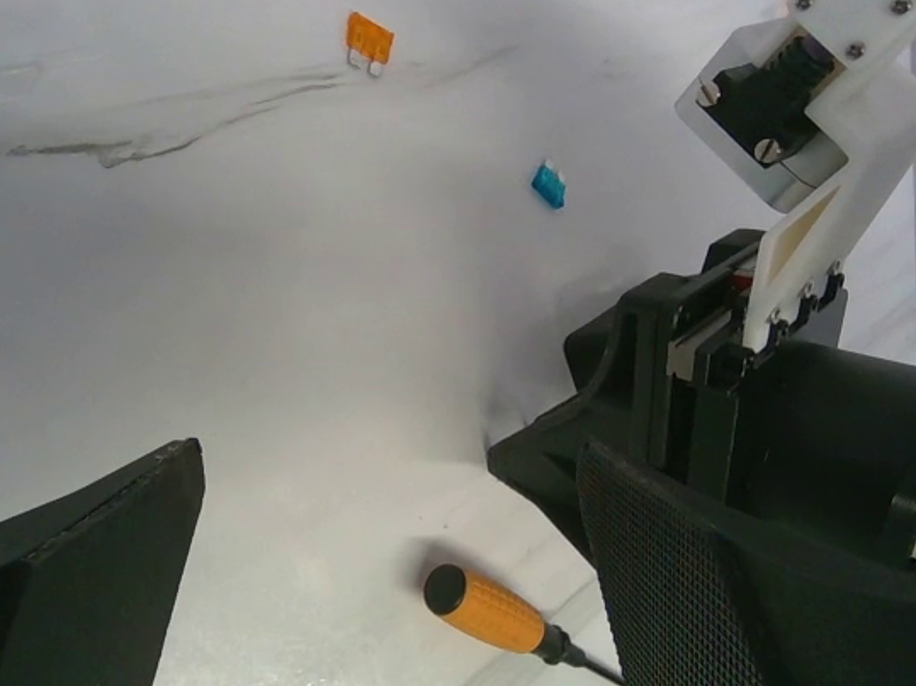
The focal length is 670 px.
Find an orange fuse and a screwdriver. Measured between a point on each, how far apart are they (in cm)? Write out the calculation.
Orange fuse: at (369, 39), depth ≈ 24.9 cm
Screwdriver: at (491, 610), depth ≈ 24.4 cm
Difference across the image ≈ 21.8 cm
Depth difference = 24.9 - 24.4 = 0.5 cm
Distance = sqrt(difference across the image^2 + depth difference^2) = sqrt(21.8^2 + 0.5^2) = 21.8 cm
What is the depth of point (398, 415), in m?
0.25
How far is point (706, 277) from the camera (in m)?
0.18
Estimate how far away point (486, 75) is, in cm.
29.0
